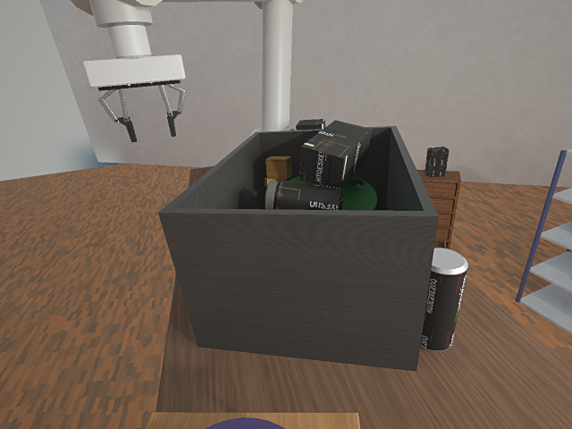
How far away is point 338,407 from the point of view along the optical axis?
14.65 inches

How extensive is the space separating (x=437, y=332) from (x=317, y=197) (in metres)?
0.25

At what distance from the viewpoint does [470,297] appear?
51.0 centimetres

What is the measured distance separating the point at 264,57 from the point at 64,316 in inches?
73.56

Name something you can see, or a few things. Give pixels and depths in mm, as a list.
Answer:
- block [279, 167]: 615 mm
- box [334, 155]: 515 mm
- can [443, 299]: 383 mm
- jar [302, 197]: 506 mm

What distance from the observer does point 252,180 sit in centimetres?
66.6

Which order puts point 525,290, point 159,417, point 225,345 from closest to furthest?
point 159,417
point 225,345
point 525,290

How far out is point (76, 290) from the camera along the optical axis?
2.06 metres

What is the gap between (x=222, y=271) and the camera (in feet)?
1.28

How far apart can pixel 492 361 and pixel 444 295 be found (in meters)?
0.12

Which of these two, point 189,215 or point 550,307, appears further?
point 550,307

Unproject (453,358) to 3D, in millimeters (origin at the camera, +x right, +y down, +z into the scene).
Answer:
(217, 187, 415)

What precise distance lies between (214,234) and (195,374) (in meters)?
0.20

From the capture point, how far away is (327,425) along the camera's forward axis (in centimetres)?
24.4

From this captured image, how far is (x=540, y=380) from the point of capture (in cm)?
38.0

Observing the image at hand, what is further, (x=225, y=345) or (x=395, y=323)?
(x=225, y=345)

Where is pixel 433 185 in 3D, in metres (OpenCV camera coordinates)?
(0.862, -0.170, 1.878)

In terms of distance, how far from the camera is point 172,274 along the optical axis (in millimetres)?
2128
